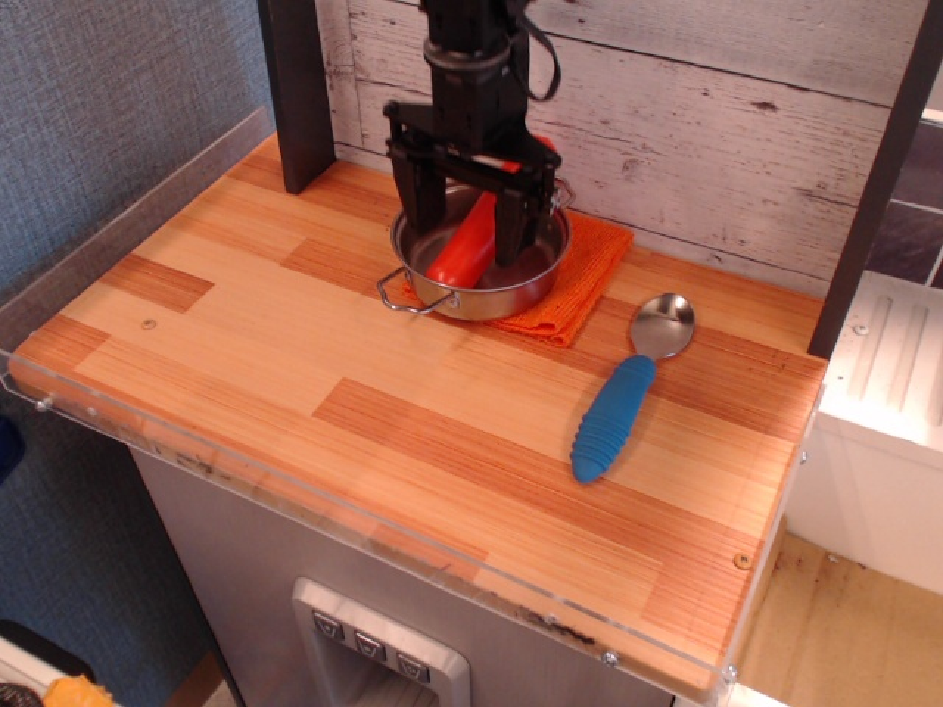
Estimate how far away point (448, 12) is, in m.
0.392
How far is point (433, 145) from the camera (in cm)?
46.8
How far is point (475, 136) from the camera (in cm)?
42.7
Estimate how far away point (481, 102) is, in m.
0.415
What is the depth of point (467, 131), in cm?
42.8
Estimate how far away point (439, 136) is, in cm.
44.0
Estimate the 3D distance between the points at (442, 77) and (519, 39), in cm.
4.2
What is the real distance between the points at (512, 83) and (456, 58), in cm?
4.1
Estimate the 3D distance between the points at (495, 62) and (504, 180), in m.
0.061
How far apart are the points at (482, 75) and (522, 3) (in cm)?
3.7
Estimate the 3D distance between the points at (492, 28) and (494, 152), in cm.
5.7
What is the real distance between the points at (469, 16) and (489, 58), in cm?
2.0
